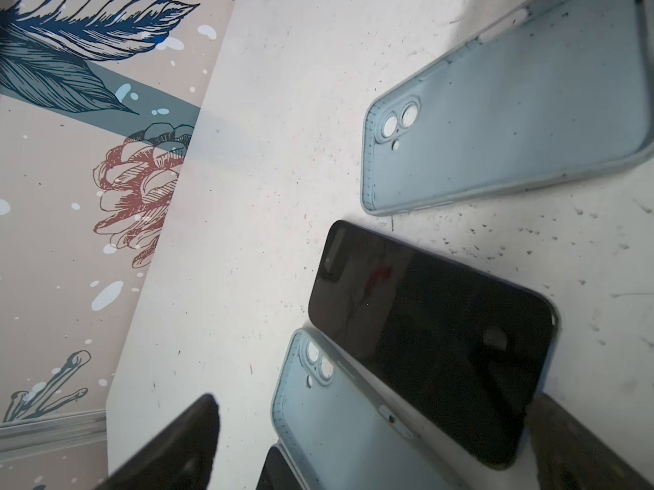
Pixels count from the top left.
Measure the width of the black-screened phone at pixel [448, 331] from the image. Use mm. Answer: 71 mm.
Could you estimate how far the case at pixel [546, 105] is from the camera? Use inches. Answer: 5.6 in.
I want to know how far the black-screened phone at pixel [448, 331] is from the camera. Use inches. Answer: 5.9 in.
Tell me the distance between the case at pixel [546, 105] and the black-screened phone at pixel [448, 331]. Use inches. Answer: 4.3 in.
